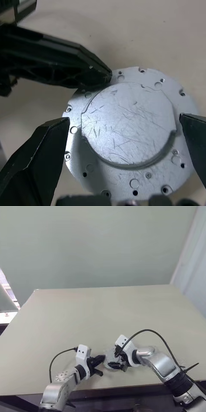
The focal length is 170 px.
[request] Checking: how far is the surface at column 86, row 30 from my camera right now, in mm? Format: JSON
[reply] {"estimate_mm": 182}
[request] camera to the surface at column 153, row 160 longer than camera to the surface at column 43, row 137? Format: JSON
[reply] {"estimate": true}
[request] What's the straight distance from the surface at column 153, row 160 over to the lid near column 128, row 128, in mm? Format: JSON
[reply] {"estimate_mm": 22}
